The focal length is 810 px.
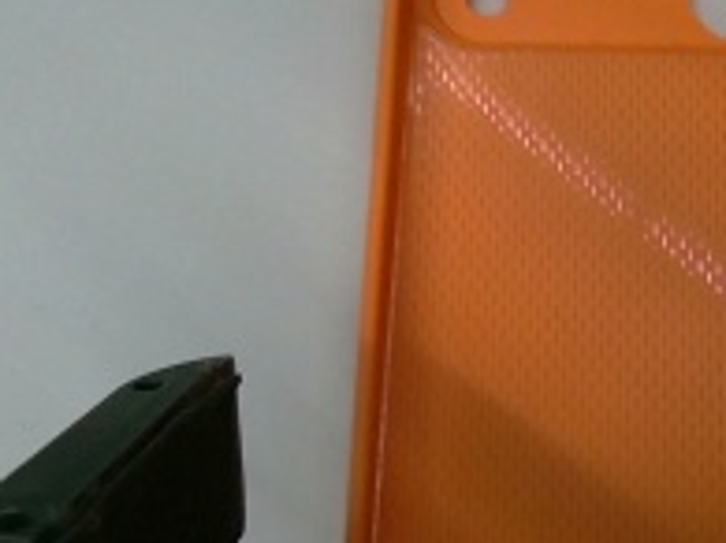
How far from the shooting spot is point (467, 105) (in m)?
0.137

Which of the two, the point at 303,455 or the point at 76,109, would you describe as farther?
the point at 76,109

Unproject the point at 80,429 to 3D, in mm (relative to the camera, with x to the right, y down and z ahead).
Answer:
(-25, 14, 77)

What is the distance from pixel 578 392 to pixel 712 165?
43 mm

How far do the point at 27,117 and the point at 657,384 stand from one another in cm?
11.9

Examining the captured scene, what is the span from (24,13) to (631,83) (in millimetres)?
112

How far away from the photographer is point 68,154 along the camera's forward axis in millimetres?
154

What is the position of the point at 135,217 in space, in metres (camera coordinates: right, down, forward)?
(-0.038, -0.009, 0.147)

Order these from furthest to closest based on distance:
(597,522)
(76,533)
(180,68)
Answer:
(180,68)
(597,522)
(76,533)

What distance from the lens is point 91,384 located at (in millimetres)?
140

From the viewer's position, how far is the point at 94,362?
5.56 inches

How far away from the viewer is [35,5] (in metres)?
0.165

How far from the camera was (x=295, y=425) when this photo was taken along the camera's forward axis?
5.11 inches

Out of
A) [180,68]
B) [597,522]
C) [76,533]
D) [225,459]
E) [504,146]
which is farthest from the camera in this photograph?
[180,68]

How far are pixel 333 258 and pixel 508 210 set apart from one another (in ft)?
0.098

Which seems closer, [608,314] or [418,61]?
[608,314]

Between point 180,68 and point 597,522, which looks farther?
point 180,68

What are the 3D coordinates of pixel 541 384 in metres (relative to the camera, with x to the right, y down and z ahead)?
(0.027, 0.017, 0.121)

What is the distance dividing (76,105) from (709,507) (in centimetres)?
12.7

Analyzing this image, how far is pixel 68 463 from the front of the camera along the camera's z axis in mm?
71

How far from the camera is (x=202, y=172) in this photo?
0.482 ft

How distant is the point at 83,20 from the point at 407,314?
8.4 centimetres

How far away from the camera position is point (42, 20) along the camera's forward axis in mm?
164
